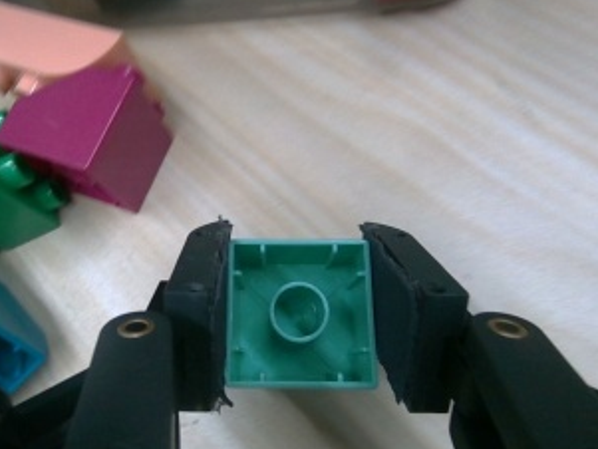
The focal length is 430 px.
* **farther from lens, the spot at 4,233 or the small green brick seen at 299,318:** spot at 4,233
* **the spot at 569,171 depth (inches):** 5.1
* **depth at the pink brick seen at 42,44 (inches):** 4.6
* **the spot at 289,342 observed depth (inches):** 3.4
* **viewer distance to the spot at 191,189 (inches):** 5.3
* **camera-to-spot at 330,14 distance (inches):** 6.0
